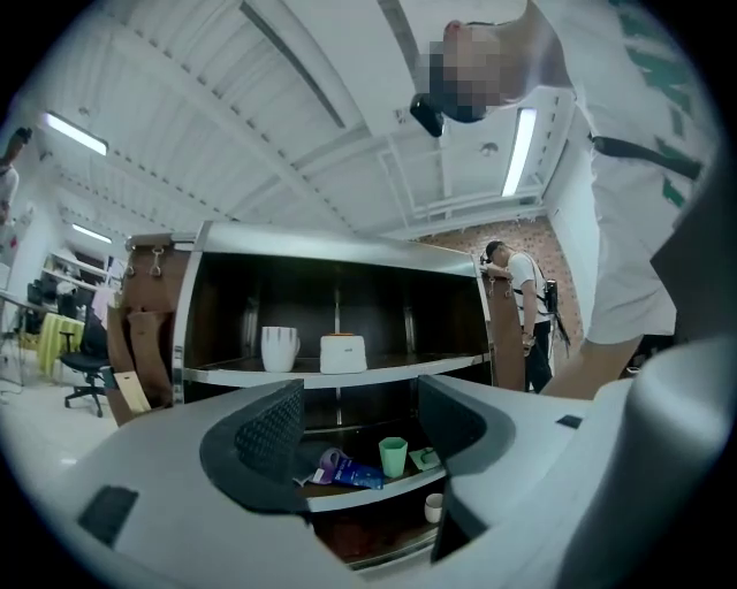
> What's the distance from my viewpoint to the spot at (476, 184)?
around 2.15 m
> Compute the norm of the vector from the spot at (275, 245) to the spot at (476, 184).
around 3.00 m
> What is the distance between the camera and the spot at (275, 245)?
around 0.34 m
